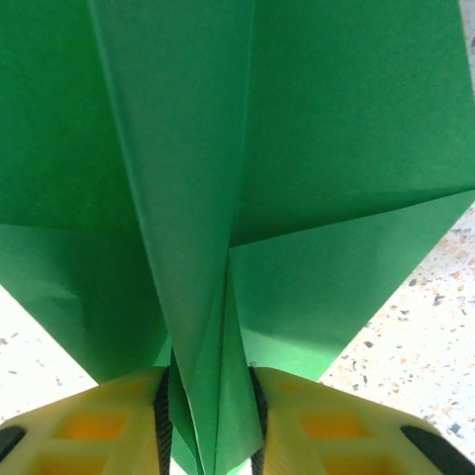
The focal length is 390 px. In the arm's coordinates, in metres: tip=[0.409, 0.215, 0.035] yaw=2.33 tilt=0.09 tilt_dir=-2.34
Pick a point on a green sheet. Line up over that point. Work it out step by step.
Green sheet: pixel (210, 182)
Spot straight below the gripper: (210, 385)
Offset right in the image ≈ 0.000 m
Offset up in the image ≈ 0.050 m
Image right, in the arm's axes = (cos(yaw), sin(yaw)) = (cos(2.33), sin(2.33)) = (-0.688, 0.725)
Image up, in the arm's axes = (-sin(yaw), cos(yaw)) = (-0.725, -0.688)
Move = offset right × image right + offset up × image up = 0.000 × (-0.688, 0.725) + 0.050 × (-0.725, -0.688) = (-0.036, -0.034) m
New position = tip + move = (0.409, 0.215) + (-0.036, -0.034) = (0.373, 0.181) m
Length of the move = √((-0.036)² + (-0.034)²) = 0.050 m
Lined up to begin with (within 0.02 m)? 0.050 ≥ 0.02, so no
